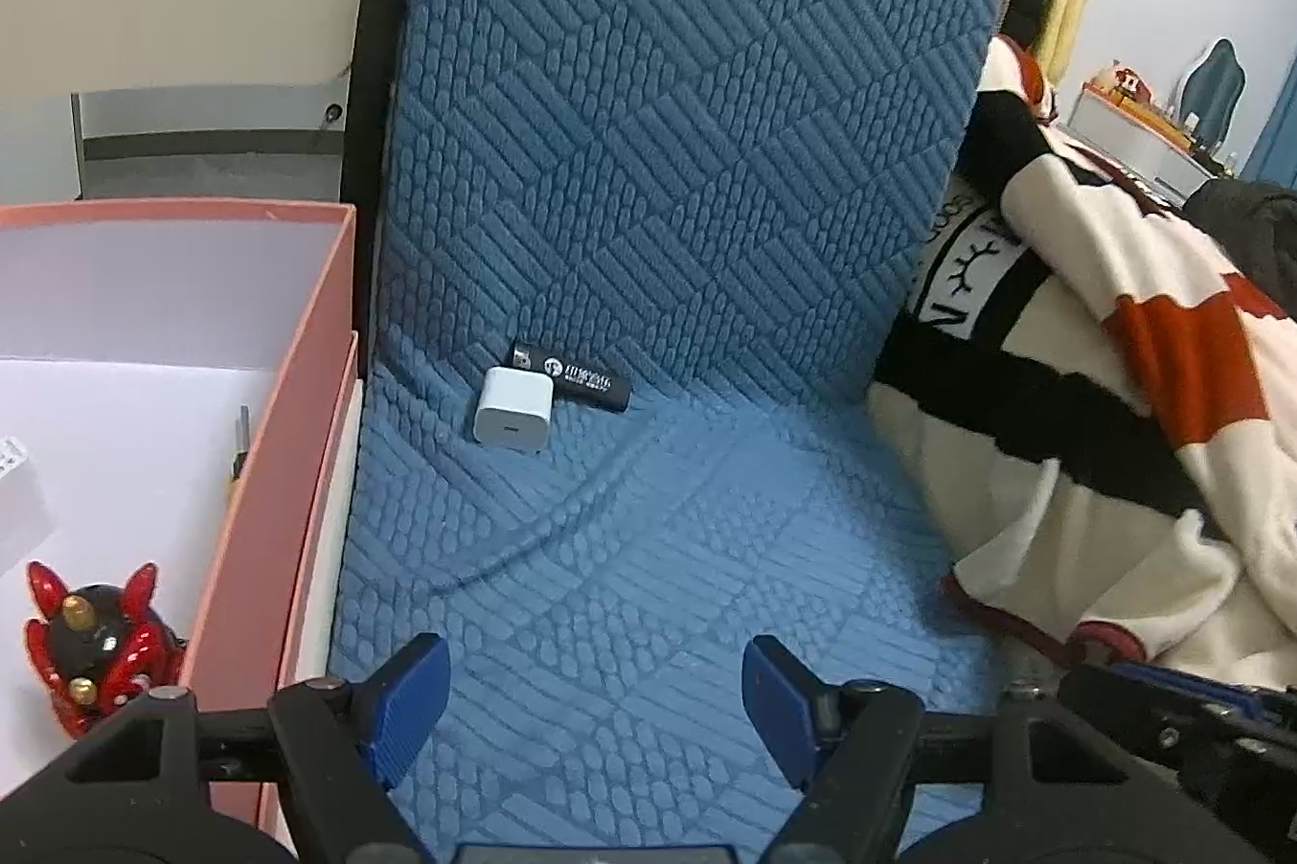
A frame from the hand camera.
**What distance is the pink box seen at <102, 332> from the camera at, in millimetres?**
around 388 mm

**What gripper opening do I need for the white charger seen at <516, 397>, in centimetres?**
around 4.3 cm

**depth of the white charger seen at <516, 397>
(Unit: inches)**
around 17.0 in

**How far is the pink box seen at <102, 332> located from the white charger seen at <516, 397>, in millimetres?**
around 290 mm

